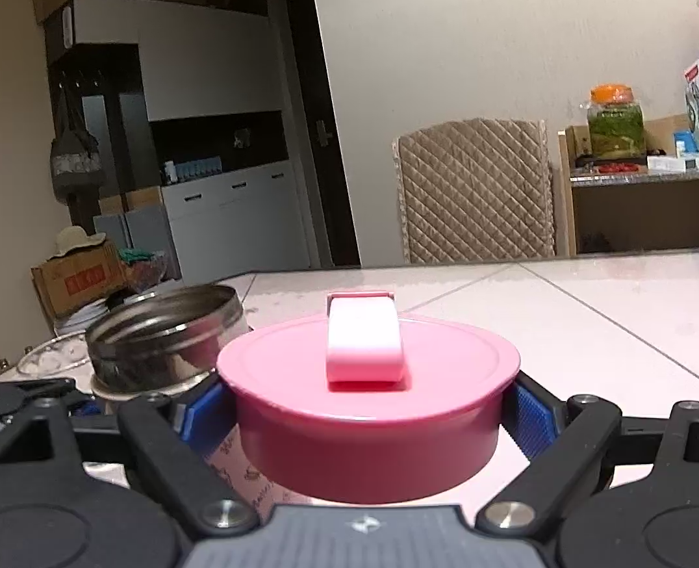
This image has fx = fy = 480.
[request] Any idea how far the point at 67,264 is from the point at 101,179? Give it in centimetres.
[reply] 57.1
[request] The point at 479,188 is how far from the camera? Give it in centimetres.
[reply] 120.0
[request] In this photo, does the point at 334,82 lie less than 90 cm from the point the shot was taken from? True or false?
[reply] false
